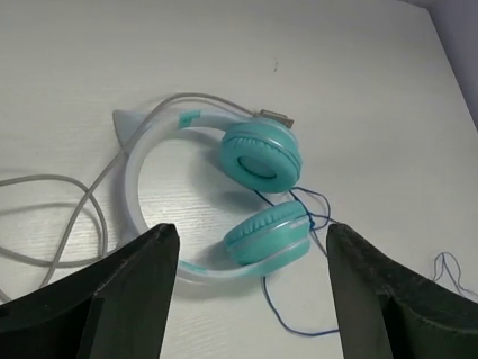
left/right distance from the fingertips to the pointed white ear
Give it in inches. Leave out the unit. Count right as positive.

-5.2

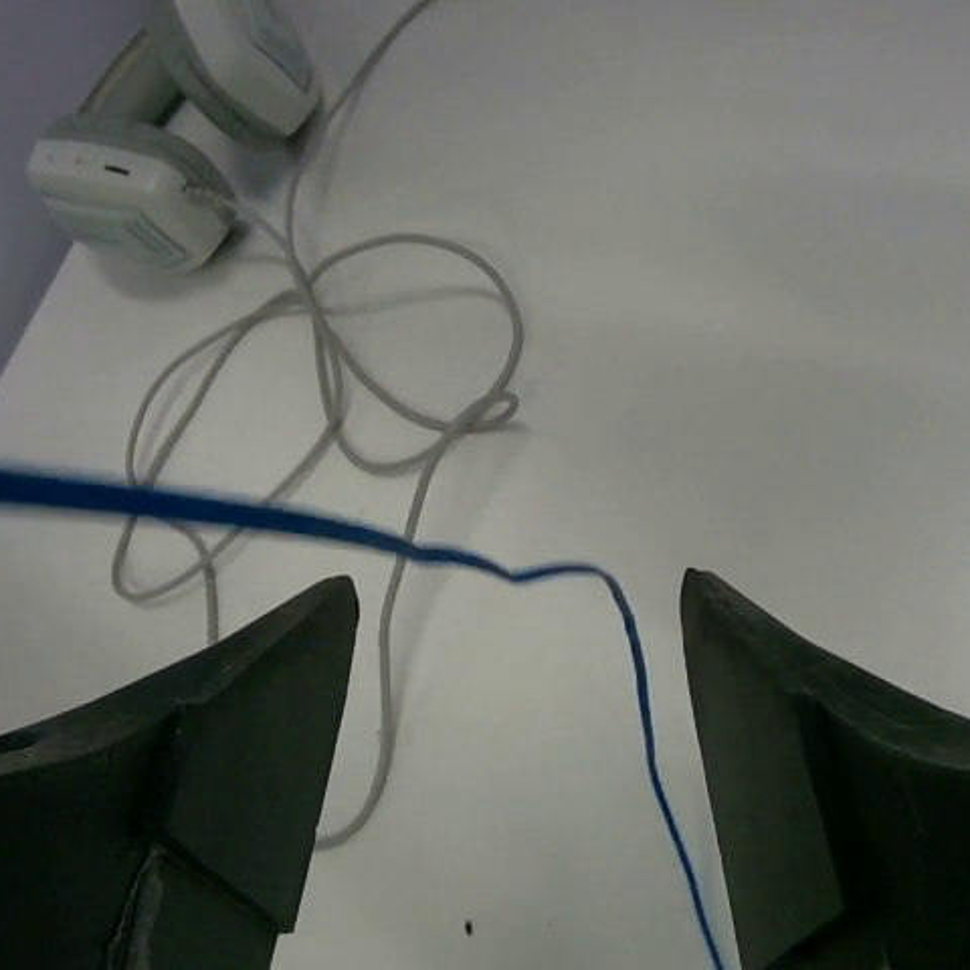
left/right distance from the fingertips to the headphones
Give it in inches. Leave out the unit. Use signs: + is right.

-8.1

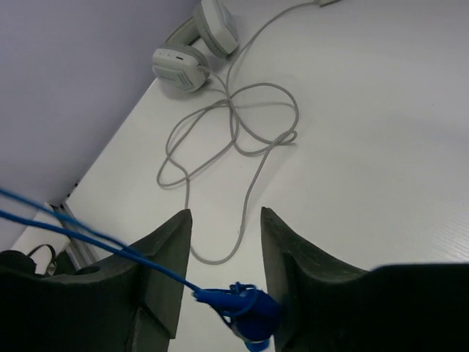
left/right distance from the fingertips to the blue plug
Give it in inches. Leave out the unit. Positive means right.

0.4

